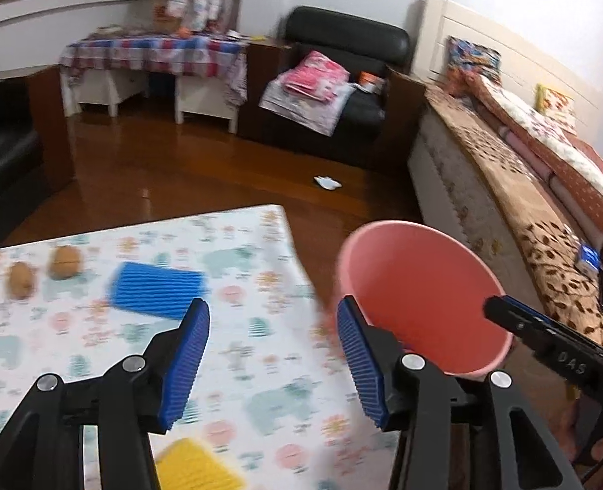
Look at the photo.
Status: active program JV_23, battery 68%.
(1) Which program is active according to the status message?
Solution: The active program is JV_23.
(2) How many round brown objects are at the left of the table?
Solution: There are two.
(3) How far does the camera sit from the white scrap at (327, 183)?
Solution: 141.5 cm.
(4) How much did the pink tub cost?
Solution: I can't tell what the tub cost from a photo.
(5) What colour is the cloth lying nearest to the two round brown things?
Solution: It is blue.
